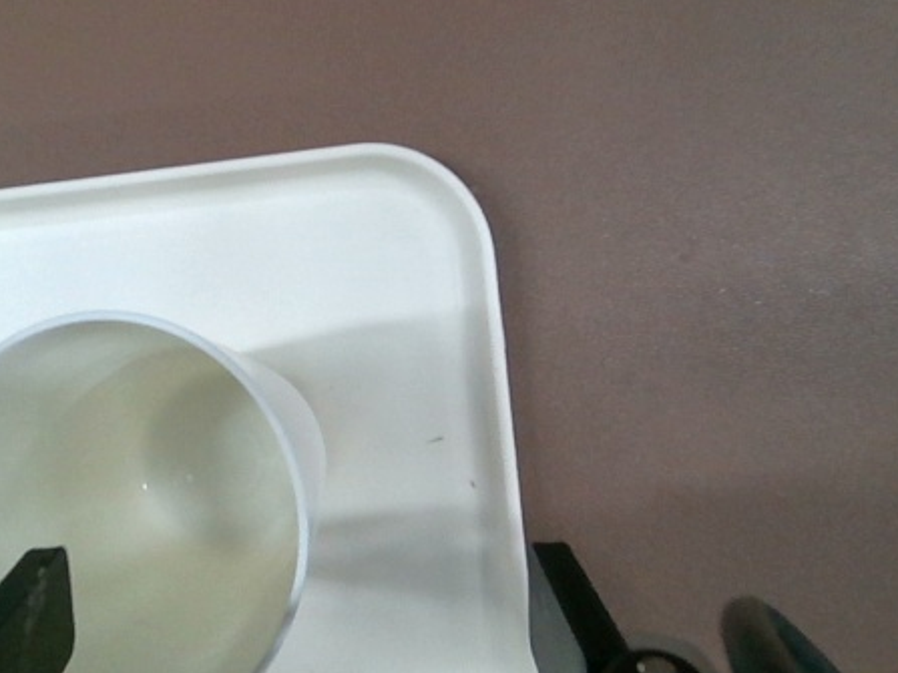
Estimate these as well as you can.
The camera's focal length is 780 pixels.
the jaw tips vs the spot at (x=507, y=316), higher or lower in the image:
lower
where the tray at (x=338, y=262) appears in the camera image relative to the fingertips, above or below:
above
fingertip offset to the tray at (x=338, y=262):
1 cm to the right, 6 cm up, 6 cm forward
